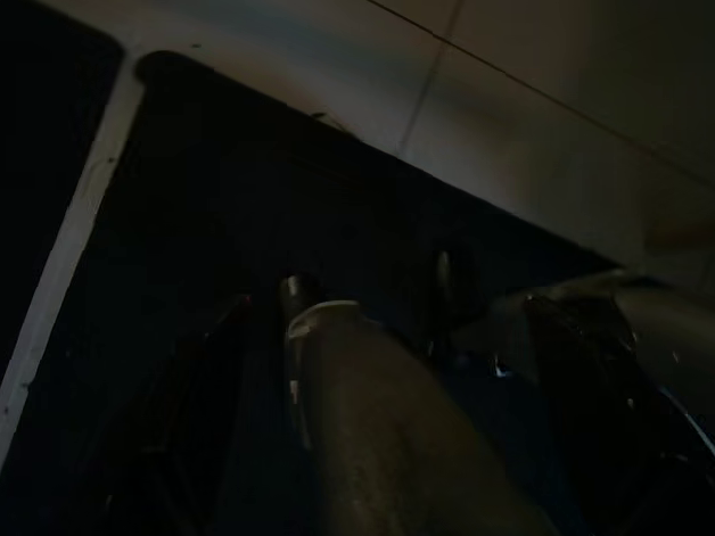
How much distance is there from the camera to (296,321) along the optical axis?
30.2 cm

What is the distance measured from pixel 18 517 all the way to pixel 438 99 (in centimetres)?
75.4

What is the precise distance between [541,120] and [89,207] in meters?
0.643

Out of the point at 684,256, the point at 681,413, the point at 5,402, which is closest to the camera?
the point at 681,413

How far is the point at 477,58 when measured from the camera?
674 mm

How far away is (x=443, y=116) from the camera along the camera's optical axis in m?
0.667

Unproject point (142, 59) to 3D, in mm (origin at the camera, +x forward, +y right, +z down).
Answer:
(581, -269, -261)

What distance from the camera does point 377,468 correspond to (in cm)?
12.4

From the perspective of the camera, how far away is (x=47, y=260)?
55.5 centimetres

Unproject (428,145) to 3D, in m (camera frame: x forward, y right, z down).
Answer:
(0.665, 0.102, -0.177)

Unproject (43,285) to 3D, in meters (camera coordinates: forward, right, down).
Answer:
(0.553, -0.373, 0.020)

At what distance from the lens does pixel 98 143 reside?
57.4 cm

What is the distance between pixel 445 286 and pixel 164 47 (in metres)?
0.480

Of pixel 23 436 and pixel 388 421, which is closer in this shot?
pixel 388 421

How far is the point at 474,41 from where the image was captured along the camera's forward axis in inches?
26.26

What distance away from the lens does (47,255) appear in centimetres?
55.5

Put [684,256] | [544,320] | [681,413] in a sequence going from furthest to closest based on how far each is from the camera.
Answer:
1. [684,256]
2. [544,320]
3. [681,413]

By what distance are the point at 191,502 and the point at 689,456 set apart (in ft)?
0.241

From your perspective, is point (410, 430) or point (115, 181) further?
point (115, 181)

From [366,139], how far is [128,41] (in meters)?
0.321

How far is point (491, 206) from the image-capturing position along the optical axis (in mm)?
686

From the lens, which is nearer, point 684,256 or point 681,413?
point 681,413

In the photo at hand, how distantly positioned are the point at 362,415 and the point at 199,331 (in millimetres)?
75
